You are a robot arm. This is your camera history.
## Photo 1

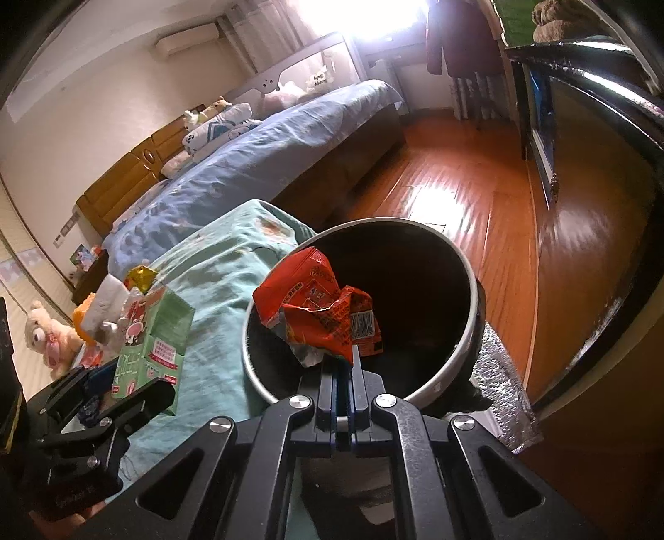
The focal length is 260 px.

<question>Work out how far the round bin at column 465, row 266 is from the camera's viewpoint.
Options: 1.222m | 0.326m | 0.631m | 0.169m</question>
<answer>0.169m</answer>
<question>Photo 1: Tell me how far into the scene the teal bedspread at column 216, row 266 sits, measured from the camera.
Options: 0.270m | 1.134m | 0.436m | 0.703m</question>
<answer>0.270m</answer>
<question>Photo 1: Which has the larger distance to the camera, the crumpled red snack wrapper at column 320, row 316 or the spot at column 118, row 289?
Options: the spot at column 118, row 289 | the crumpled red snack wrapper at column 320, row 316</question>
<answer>the spot at column 118, row 289</answer>
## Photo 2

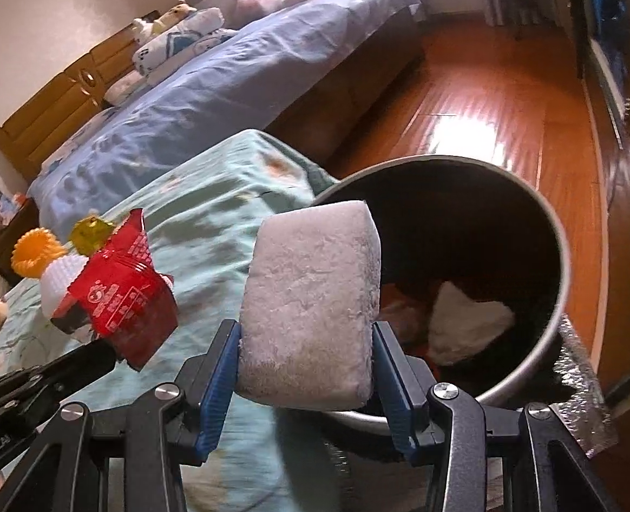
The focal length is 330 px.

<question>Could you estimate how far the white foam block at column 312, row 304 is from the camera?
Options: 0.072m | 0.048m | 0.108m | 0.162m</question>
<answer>0.108m</answer>
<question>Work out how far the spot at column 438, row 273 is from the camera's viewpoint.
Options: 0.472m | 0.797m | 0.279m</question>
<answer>0.279m</answer>
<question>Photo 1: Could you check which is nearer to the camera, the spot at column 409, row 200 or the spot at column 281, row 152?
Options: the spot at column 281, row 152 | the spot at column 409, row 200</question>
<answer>the spot at column 281, row 152</answer>
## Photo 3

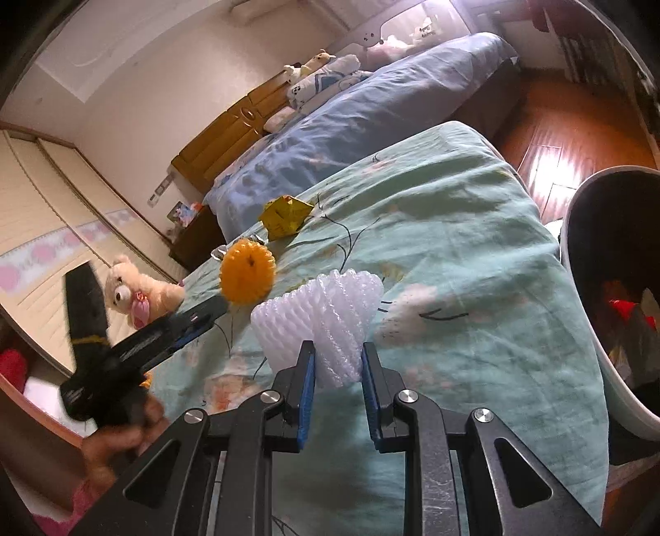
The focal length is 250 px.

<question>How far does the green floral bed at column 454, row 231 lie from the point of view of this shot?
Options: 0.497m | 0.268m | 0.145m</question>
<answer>0.145m</answer>
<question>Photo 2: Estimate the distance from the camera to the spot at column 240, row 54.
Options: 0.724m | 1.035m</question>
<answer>0.724m</answer>
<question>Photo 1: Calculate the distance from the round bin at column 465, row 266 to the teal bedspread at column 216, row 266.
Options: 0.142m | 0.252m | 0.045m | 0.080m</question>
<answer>0.252m</answer>
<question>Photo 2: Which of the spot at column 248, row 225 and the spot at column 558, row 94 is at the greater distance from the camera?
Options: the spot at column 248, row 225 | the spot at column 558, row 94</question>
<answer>the spot at column 558, row 94</answer>
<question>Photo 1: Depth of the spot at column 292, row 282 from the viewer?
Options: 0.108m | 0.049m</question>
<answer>0.108m</answer>
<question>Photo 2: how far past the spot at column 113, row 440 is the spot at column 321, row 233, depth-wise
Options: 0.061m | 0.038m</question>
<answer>0.061m</answer>
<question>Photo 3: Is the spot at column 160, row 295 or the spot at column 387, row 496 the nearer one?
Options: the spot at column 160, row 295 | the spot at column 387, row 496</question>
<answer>the spot at column 387, row 496</answer>
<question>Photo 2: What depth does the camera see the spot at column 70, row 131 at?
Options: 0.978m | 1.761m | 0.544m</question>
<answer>1.761m</answer>
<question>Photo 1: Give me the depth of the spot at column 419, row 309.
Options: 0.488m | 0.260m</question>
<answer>0.260m</answer>
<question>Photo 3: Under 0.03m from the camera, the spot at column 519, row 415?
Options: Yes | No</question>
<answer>No</answer>
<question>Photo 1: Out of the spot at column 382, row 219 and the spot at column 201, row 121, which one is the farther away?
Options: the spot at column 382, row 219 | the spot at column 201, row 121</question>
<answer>the spot at column 201, row 121</answer>
